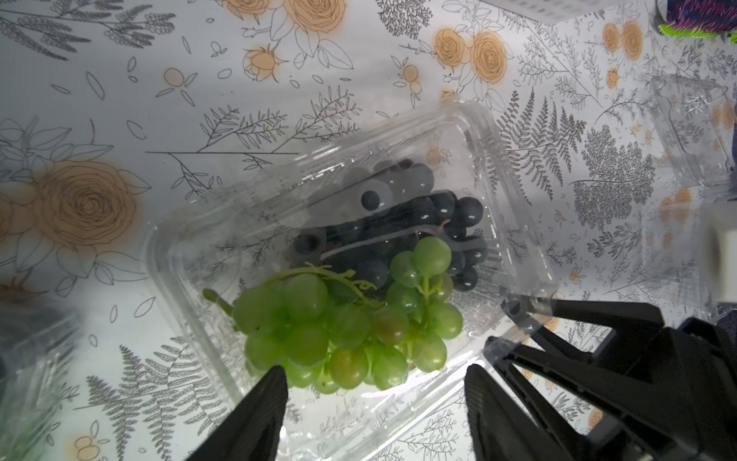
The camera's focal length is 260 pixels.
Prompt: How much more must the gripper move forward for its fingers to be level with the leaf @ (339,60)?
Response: 14.4 cm.

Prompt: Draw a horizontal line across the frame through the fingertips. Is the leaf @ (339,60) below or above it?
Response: Above.

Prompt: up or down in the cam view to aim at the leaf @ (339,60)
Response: Up.

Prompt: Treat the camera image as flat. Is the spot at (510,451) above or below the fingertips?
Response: Below.

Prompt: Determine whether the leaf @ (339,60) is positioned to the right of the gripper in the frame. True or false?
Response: False.

